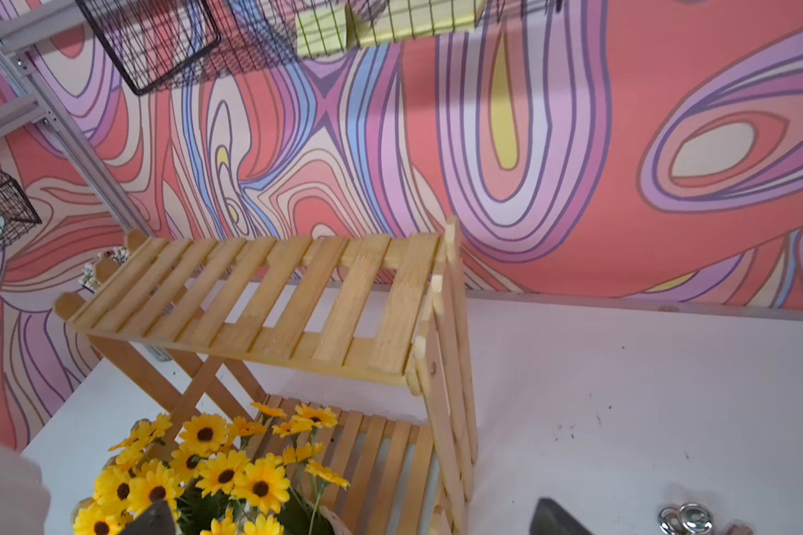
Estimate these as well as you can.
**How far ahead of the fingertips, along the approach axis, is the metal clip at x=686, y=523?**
Roughly 0.149 m ahead of the tips.

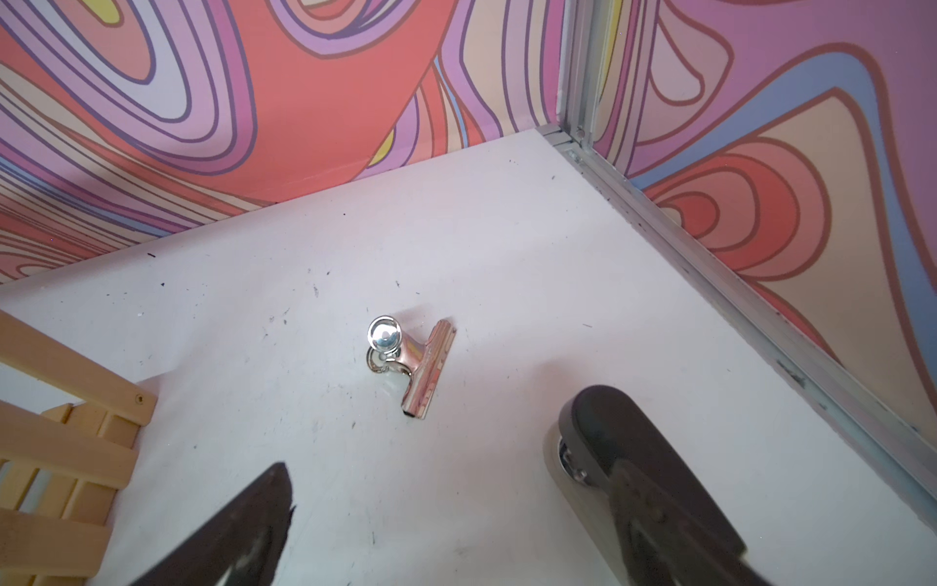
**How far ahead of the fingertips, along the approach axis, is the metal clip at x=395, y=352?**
Roughly 0.112 m ahead of the tips.

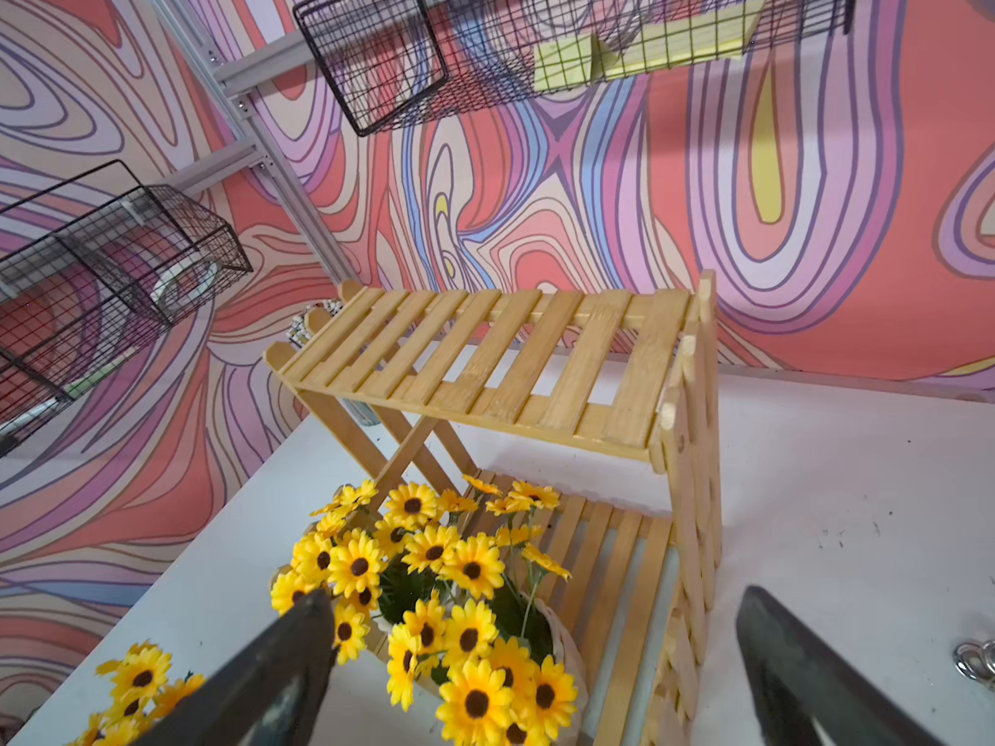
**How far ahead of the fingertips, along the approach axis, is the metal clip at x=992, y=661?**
Roughly 0.118 m ahead of the tips.

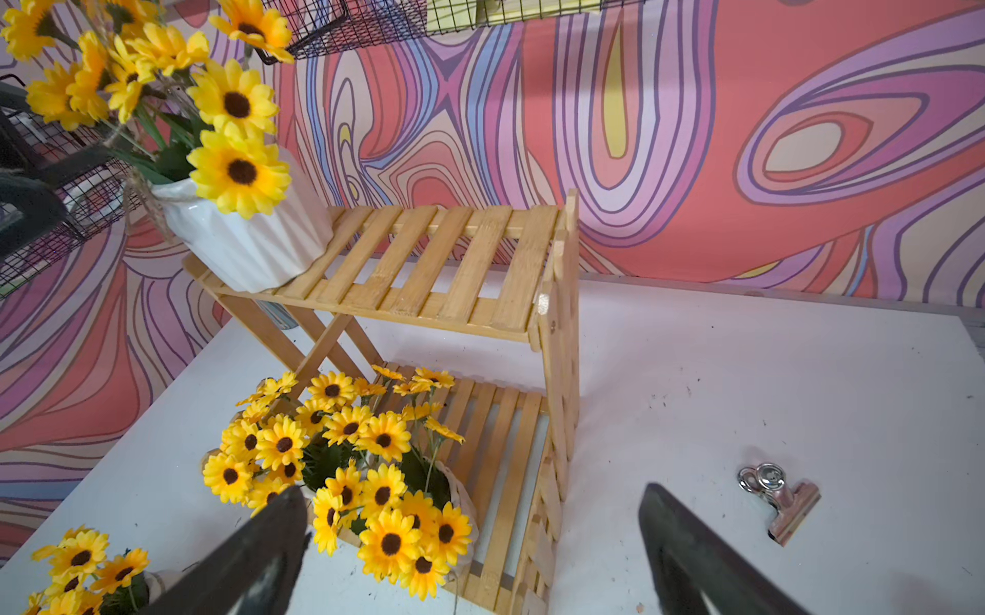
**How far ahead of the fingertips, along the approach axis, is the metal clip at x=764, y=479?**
Roughly 0.170 m ahead of the tips.

